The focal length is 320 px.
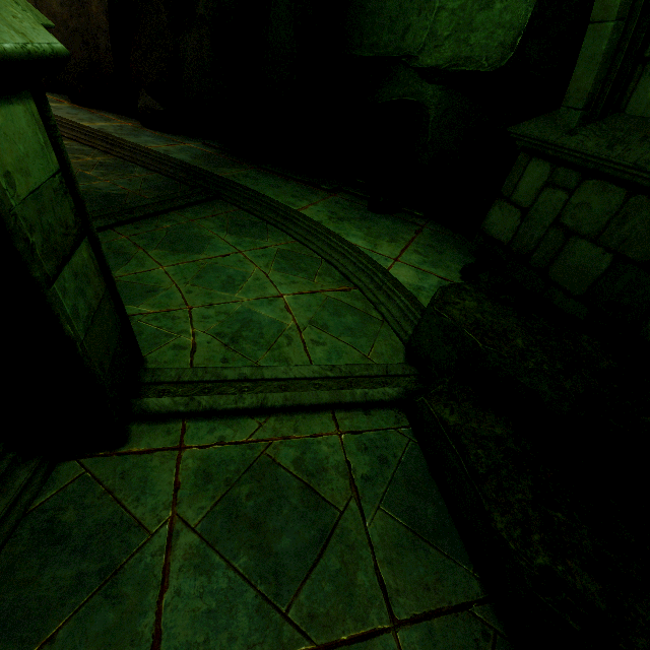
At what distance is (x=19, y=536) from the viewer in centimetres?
178

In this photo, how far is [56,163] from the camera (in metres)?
1.77

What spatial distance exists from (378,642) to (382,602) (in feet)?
0.56

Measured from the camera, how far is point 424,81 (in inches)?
201

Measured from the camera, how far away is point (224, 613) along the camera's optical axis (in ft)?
5.55

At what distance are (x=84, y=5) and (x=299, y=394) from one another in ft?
36.6

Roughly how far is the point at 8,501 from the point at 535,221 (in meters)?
6.09

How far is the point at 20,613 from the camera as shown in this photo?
156 centimetres

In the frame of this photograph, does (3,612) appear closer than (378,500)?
Yes

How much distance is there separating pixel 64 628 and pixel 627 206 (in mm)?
5750

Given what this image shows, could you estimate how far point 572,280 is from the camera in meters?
4.15

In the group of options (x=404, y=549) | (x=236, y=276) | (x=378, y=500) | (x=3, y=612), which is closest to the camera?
(x=3, y=612)

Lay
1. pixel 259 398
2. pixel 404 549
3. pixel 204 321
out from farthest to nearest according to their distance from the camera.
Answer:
pixel 204 321, pixel 259 398, pixel 404 549

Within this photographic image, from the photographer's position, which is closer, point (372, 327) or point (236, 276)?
point (372, 327)

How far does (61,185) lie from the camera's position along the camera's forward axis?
180 centimetres

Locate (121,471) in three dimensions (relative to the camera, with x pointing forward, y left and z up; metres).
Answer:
(2.13, 1.34, -0.96)

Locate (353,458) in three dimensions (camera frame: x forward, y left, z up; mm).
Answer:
(2525, -225, -1038)

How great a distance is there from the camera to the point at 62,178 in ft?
5.97

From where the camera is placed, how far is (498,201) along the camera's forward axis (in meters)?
5.28

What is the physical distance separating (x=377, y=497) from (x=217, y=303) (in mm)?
2599

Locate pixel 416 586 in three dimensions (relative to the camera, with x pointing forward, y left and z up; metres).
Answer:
(1.95, -0.55, -1.57)

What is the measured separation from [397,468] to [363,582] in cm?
81

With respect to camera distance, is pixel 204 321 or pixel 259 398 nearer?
pixel 259 398
